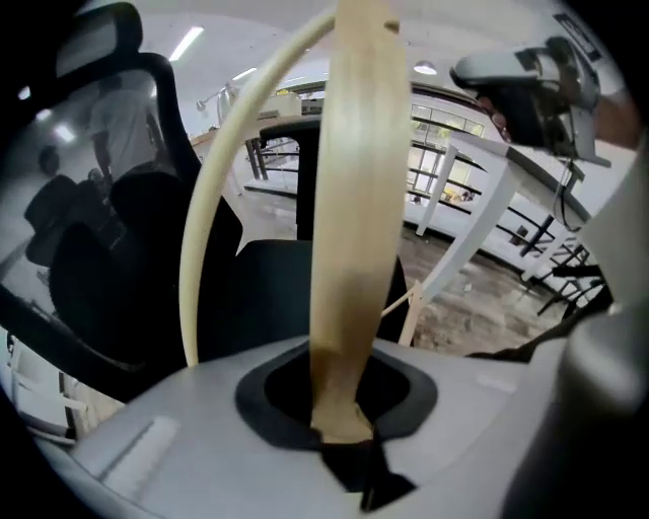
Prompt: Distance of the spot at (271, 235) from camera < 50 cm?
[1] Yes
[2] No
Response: [2]

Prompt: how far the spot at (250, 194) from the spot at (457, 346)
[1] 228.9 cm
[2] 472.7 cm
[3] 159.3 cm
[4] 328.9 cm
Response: [1]

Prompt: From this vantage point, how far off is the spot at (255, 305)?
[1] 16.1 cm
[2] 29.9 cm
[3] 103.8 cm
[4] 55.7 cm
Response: [2]

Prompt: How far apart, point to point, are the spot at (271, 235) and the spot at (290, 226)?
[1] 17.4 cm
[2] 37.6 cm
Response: [1]

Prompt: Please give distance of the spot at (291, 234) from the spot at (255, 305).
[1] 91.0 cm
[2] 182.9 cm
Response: [1]

